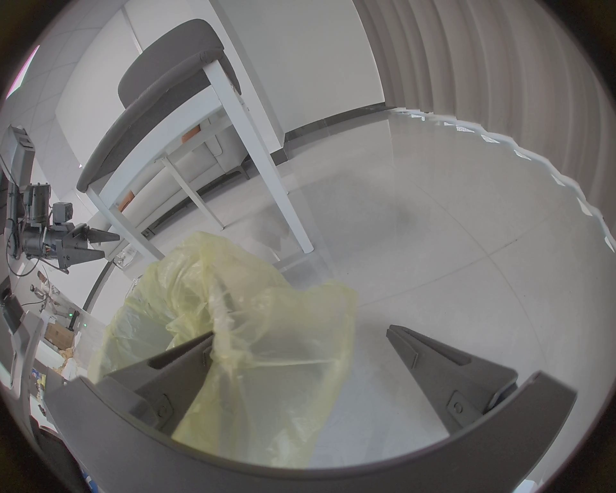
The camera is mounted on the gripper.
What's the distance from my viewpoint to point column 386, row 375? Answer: The estimated depth of point column 386, row 375 from the camera is 19.6 cm.
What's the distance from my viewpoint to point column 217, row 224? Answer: The estimated depth of point column 217, row 224 from the camera is 68.6 cm.
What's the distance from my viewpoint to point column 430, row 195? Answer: The estimated depth of point column 430, row 195 from the camera is 39.2 cm.
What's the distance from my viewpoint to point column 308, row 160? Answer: The estimated depth of point column 308, row 160 from the camera is 90.1 cm.
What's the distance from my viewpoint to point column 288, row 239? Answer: The estimated depth of point column 288, row 239 from the camera is 48.4 cm.
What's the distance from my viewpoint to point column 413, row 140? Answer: The estimated depth of point column 413, row 140 from the camera is 66.4 cm.
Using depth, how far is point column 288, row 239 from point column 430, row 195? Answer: From point column 288, row 239 to point column 430, row 195 it is 43.1 cm.
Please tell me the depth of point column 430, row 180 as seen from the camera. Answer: Point column 430, row 180 has a depth from the camera of 43.3 cm.
